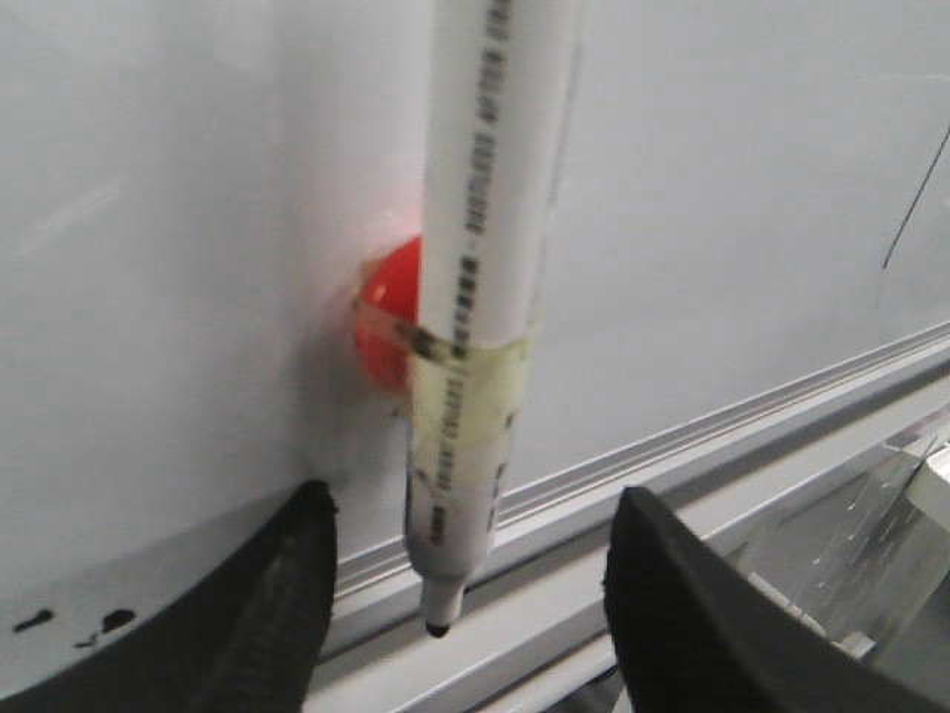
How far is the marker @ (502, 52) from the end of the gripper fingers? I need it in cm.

7.7 cm

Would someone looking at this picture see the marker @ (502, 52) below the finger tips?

no

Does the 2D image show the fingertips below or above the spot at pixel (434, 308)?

below

